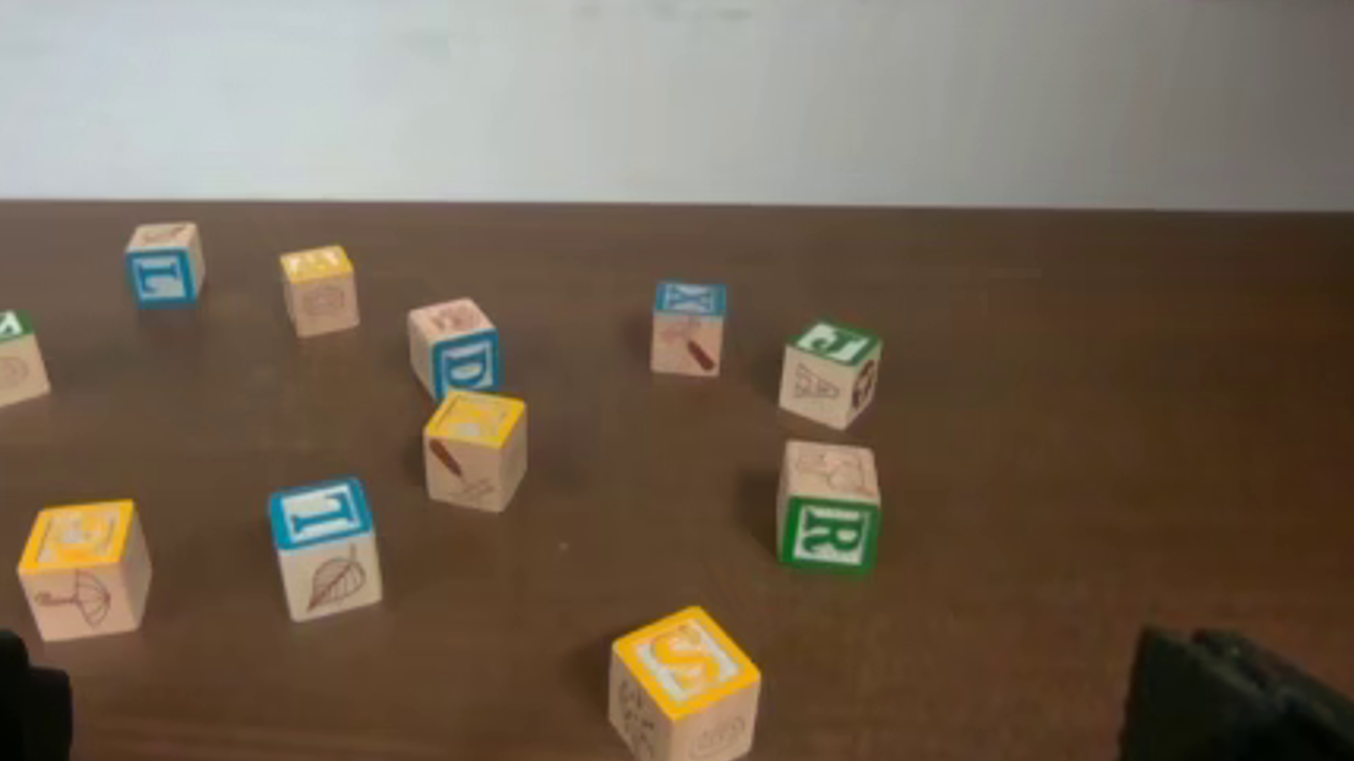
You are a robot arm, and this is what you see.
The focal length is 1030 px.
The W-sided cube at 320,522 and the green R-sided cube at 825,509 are 16.3 cm apart.
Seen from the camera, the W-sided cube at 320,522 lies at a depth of 32.2 cm.
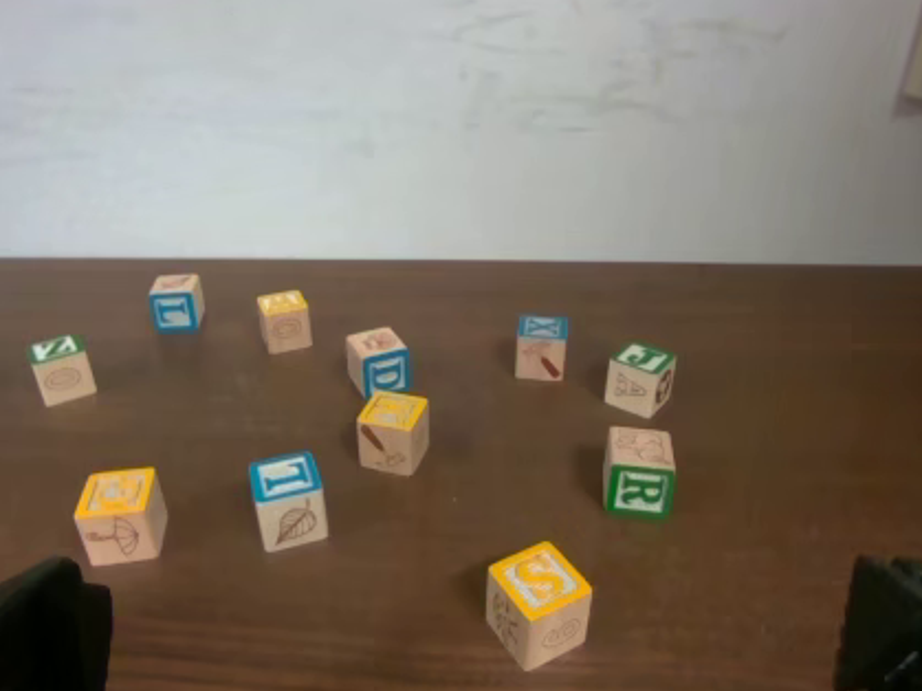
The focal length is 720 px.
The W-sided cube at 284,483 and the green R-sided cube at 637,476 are 16.3 cm apart.
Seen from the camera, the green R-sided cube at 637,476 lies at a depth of 33.6 cm.
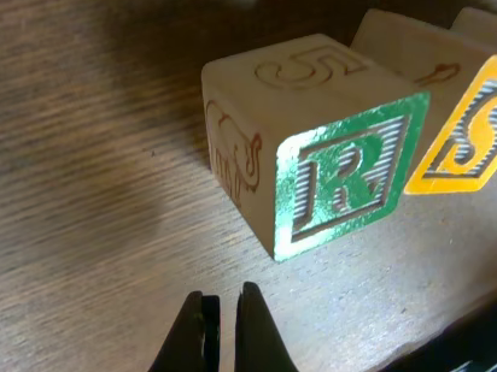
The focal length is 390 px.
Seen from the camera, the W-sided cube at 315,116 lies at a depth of 6.2 cm.
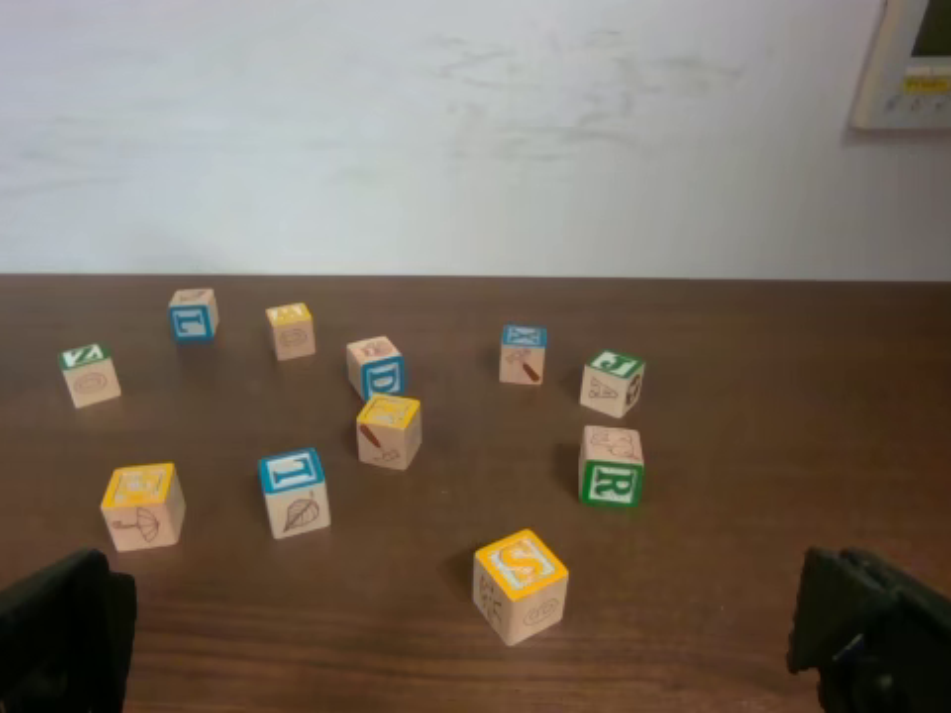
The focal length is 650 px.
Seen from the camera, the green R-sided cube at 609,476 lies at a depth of 33.7 cm.
